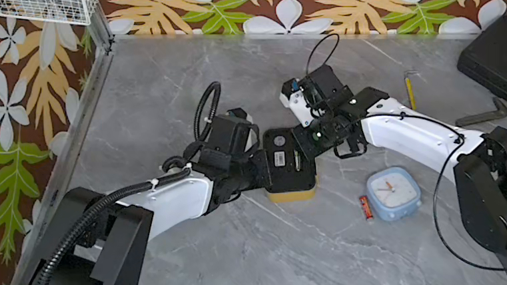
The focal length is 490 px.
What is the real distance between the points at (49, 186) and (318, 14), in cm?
71.9
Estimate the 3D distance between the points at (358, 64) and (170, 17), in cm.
48.7
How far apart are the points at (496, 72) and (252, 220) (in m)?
0.616
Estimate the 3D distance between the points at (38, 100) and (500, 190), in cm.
87.7
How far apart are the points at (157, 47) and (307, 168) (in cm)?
52.9
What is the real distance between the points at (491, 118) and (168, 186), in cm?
74.7
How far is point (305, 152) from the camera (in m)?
0.876
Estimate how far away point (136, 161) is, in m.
1.001
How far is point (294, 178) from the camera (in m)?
0.953
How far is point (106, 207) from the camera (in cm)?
51.0
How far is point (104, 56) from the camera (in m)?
1.243
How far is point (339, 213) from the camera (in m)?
0.941
